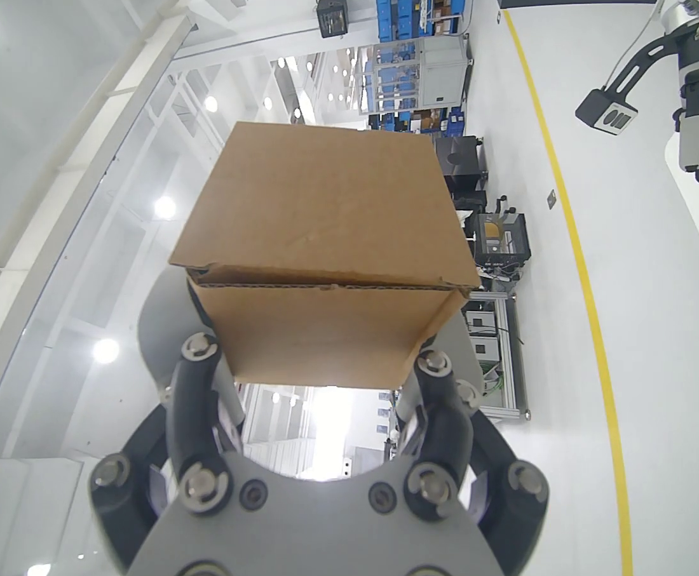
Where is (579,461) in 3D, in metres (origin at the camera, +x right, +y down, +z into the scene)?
(1.457, 1.094, 1.965)

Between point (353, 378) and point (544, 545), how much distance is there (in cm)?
323.7

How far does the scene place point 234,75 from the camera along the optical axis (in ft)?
20.773

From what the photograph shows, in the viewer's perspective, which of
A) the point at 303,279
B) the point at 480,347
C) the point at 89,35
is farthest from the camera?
the point at 89,35

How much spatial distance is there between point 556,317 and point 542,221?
0.824m

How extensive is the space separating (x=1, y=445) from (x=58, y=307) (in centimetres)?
175.7

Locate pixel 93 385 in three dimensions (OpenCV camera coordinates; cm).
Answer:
(-369.5, 142.8, 393.6)

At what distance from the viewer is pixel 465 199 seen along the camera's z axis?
363.8 cm

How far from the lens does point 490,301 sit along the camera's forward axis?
342.0 cm

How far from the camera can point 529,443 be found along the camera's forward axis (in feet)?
9.053

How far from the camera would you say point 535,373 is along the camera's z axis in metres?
2.722

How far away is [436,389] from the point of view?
0.086 metres

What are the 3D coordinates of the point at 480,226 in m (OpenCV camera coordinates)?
(1.298, -0.615, 3.144)

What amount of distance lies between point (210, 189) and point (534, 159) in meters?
3.398

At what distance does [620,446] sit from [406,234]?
87.35 inches

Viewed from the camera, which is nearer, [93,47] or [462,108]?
[93,47]

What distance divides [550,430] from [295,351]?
2.956 m

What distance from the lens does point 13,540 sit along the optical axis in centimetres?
261.1

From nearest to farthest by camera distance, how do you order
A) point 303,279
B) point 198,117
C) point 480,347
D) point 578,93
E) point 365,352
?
1. point 303,279
2. point 365,352
3. point 578,93
4. point 480,347
5. point 198,117

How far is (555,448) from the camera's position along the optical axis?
7.551 feet

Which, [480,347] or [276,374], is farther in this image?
[480,347]

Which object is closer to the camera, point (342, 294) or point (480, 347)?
point (342, 294)

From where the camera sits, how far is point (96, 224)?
12.680 feet
